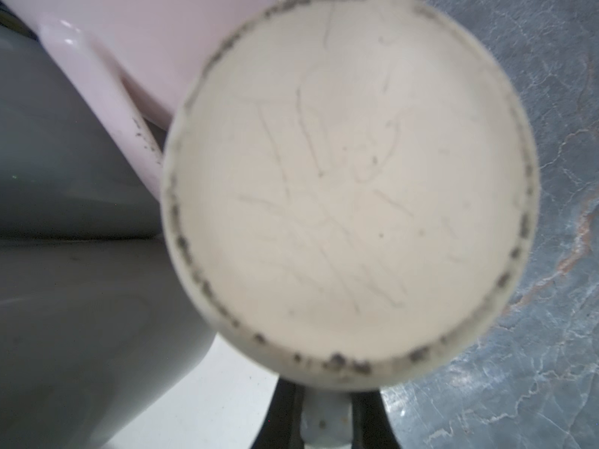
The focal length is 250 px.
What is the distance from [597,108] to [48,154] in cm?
24.6

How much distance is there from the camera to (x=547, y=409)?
119 millimetres

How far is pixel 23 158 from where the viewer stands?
0.291 feet

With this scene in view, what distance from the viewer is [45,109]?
9.1 centimetres

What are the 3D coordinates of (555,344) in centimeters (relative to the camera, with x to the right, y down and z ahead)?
(13.2, 5.8, 11.9)

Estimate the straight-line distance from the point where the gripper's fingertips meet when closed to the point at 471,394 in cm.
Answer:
9.4

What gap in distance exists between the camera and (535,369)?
12.1cm

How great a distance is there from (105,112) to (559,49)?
0.701 feet

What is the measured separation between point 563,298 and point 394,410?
0.104 meters

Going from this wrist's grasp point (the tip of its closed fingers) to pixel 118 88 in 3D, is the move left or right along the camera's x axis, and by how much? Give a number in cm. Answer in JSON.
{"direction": "left", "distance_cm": 6.4}

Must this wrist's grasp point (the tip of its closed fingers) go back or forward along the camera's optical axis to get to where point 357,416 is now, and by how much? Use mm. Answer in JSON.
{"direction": "back", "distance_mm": 32}

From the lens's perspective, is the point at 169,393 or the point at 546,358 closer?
the point at 546,358

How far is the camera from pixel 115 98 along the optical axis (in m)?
0.082

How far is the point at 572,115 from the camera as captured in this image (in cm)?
12.1

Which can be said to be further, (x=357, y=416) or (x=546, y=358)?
(x=546, y=358)

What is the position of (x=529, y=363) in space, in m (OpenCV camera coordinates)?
(0.120, 0.068, 0.122)

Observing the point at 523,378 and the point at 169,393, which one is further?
the point at 169,393

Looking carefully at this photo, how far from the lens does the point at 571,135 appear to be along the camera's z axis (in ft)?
0.395

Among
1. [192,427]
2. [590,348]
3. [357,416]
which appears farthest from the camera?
[192,427]

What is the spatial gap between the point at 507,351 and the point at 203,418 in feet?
0.568

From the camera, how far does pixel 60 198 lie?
100 millimetres

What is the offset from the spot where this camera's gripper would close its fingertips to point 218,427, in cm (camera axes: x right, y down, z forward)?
(-5.6, 6.1, 5.8)

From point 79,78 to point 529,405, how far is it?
0.743 ft

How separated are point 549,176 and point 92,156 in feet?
0.701

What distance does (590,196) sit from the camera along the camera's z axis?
11.8cm

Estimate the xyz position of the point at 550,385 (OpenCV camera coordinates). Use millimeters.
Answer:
(129, 77, 119)

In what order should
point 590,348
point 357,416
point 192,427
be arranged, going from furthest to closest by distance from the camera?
point 192,427 → point 590,348 → point 357,416
